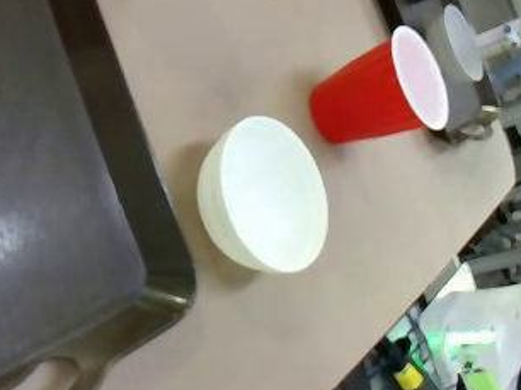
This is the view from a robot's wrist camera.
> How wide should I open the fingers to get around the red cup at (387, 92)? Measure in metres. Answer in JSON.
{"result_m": 0.078}
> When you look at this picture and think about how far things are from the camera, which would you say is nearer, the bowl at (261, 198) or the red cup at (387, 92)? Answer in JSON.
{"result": "bowl"}
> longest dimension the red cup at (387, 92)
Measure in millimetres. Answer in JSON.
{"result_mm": 127}
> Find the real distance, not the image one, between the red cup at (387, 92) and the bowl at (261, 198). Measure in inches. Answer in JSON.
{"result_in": 6.6}
